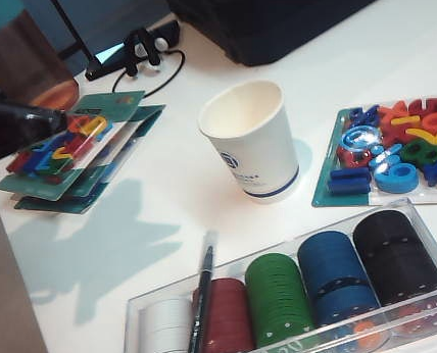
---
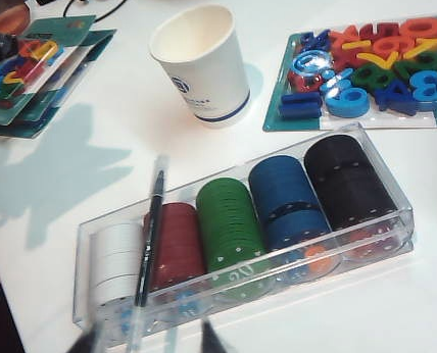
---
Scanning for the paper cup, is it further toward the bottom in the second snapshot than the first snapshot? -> No.
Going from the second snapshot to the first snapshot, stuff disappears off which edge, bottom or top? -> Bottom.
